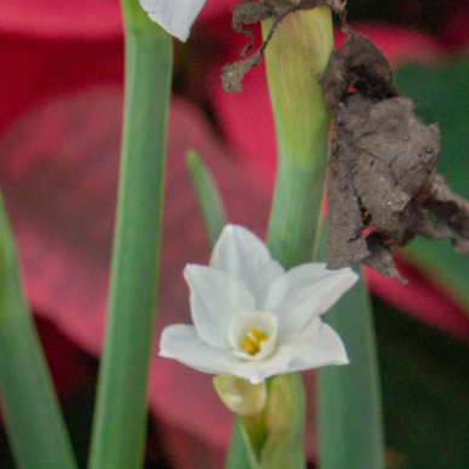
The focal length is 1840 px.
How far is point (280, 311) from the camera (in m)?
0.22
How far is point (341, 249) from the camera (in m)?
0.22
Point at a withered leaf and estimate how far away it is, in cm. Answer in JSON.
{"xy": [386, 168], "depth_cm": 21.8}
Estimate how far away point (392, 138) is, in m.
0.22
